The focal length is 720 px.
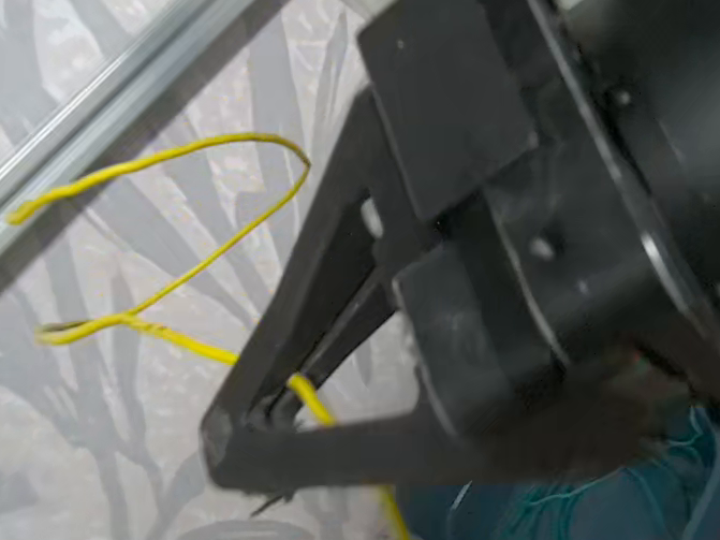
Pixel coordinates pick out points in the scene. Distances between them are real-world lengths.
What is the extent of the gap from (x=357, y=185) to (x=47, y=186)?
15.31 inches

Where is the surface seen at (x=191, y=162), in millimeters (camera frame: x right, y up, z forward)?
(-116, 68, 554)

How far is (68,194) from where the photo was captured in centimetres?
49.3

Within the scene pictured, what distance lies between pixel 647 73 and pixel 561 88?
0.087ft

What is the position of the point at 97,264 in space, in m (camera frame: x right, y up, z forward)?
(-0.173, 0.000, 0.525)

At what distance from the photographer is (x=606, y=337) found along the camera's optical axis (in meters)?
0.068

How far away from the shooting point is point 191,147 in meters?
0.550

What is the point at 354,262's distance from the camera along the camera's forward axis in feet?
0.447

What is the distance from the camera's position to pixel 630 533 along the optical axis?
18.69 inches

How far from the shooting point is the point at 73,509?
52.5 cm

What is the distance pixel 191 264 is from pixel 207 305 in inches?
1.21

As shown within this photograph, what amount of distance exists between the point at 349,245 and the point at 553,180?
65 millimetres

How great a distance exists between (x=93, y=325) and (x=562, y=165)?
0.486 metres

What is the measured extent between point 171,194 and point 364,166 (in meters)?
0.446

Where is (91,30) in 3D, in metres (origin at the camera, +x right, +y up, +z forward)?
(-0.167, 0.140, 0.515)

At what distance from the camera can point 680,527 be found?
0.452 metres

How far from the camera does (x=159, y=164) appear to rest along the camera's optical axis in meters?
0.542

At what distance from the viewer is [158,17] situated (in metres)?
0.534
